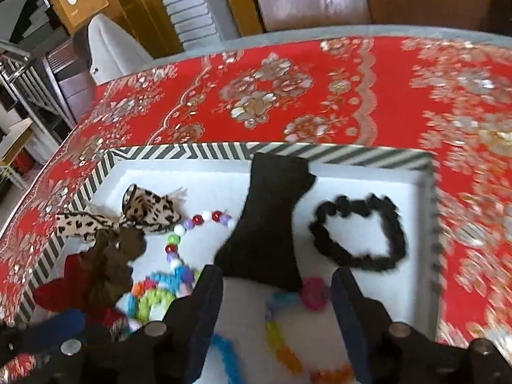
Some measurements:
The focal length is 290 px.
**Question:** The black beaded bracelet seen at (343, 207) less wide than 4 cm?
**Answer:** No

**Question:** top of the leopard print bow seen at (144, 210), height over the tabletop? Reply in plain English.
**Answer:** The top of the leopard print bow seen at (144, 210) is 5.9 cm above the tabletop.

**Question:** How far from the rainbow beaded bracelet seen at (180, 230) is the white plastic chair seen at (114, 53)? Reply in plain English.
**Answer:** The segment joining the white plastic chair seen at (114, 53) and the rainbow beaded bracelet seen at (180, 230) has a length of 86.6 cm.

